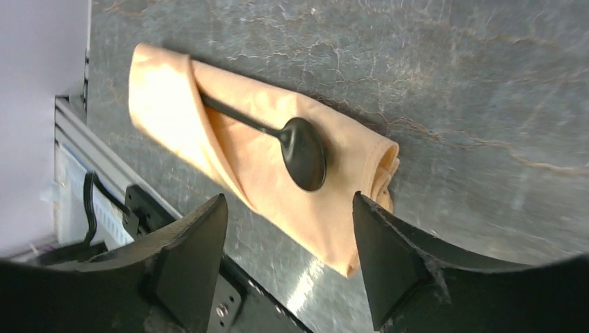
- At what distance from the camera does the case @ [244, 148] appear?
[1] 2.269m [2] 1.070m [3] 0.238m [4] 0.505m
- 3
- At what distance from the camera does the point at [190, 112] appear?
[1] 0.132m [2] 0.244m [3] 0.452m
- 2
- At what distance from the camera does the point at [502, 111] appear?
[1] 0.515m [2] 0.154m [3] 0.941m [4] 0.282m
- 2
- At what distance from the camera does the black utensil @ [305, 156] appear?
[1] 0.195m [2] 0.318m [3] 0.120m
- 1
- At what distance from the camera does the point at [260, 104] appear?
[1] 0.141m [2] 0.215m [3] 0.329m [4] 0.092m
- 2
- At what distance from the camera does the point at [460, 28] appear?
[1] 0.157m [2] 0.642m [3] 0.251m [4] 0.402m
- 1
